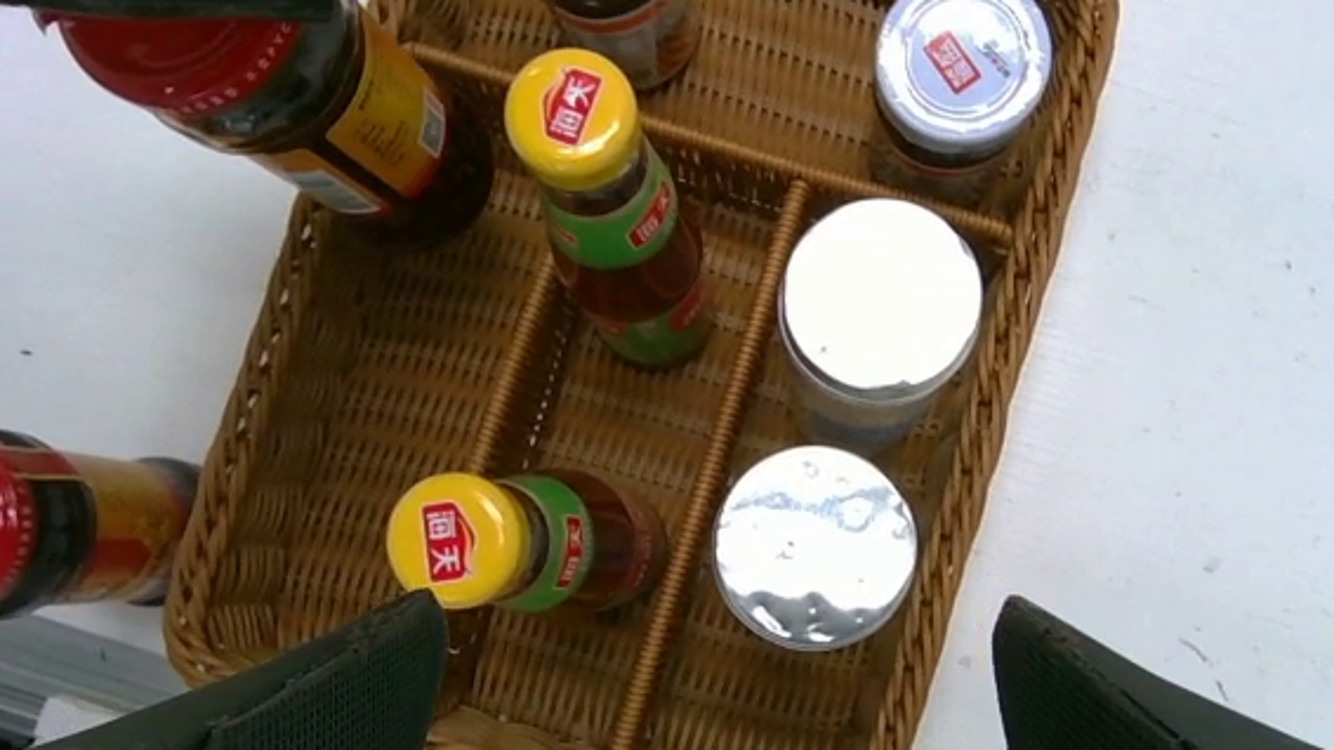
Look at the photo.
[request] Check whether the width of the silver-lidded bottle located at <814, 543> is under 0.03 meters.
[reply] No.
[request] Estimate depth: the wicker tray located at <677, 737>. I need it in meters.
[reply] 0.407
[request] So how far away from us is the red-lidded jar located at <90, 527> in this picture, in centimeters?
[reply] 32.2
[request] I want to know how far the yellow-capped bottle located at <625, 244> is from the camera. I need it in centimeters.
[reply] 27.5
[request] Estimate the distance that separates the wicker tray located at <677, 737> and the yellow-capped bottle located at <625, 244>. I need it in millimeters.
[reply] 221
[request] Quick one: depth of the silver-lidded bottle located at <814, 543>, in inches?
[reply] 10.2
